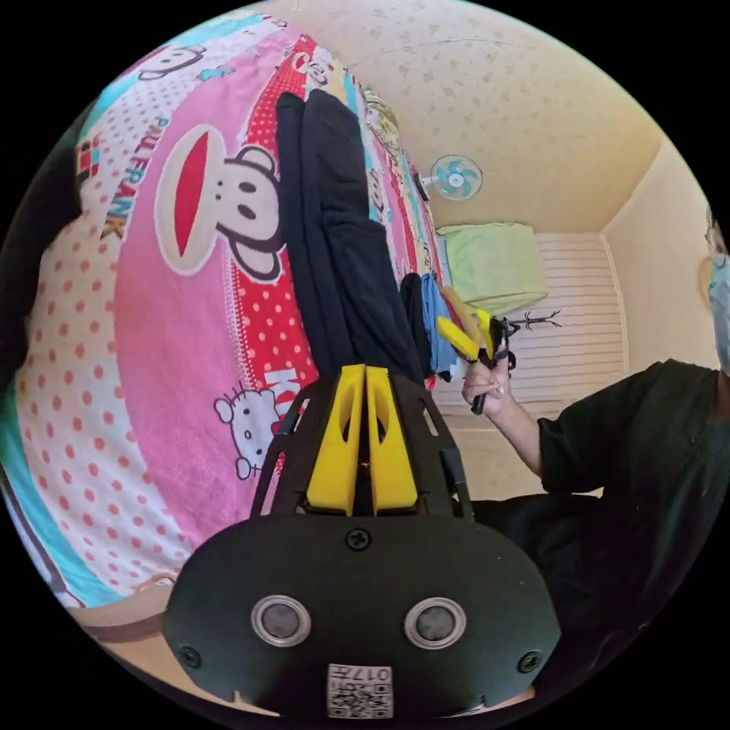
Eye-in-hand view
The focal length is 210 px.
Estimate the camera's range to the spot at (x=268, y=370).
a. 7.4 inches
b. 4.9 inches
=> a
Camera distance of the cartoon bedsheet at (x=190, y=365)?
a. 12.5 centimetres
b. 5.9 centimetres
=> a
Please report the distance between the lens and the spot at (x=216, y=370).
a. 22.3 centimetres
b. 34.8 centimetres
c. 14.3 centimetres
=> c
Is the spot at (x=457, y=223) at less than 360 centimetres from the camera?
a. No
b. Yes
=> b
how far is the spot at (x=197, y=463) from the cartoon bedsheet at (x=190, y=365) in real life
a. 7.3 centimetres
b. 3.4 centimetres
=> a
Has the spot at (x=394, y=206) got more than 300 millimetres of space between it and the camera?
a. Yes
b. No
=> a
